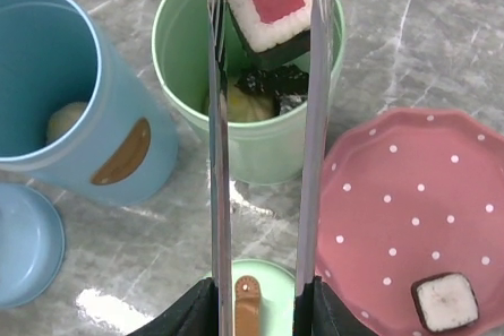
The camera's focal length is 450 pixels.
**From the camera's perspective, should a hand pushing the blue cup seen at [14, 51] sideways away from the gripper start on its left or right side?**
right

**If this photo were mirrored horizontally, on which side of the gripper would the blue cup appear, left or right?**
right

**Which half of the picture (left or right) would you mask so that the pink plate seen at [429, 192] disappears?**
right

**Sorting detections by x ascending, would the pink plate seen at [429, 192] come before or after an object sitting exactly at the image centre?**
after

